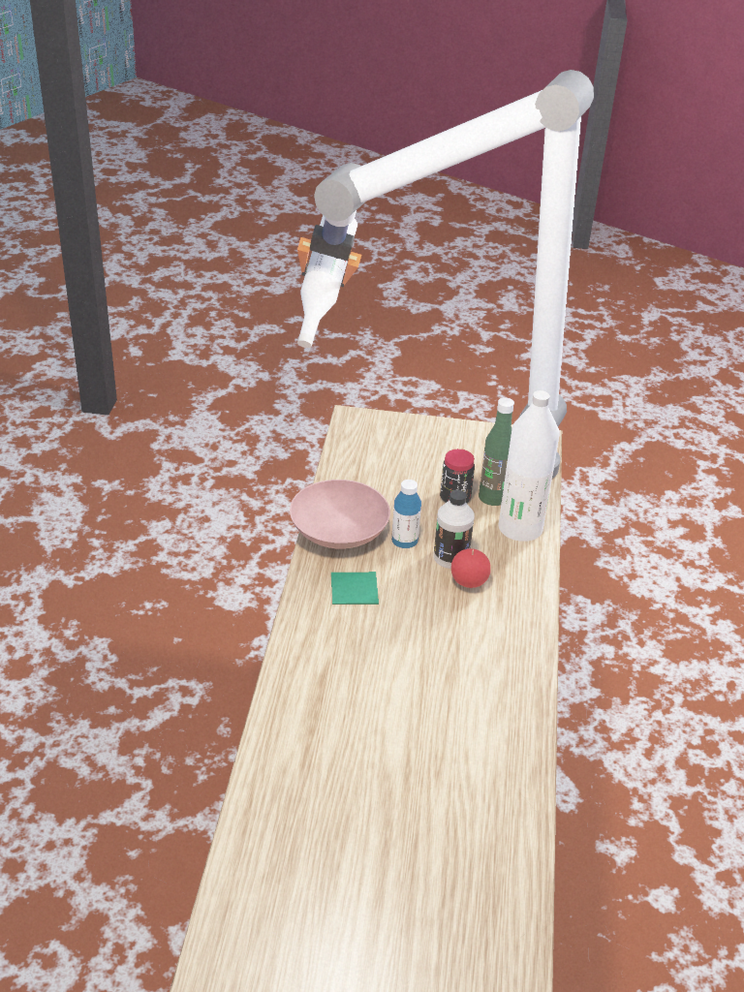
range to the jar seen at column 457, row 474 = 2.37 m
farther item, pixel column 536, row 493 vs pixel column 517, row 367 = pixel column 517, row 367
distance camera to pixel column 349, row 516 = 2.38 m
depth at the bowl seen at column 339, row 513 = 2.38 m
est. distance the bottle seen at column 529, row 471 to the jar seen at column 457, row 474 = 0.18 m
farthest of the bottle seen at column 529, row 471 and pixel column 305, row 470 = pixel column 305, row 470
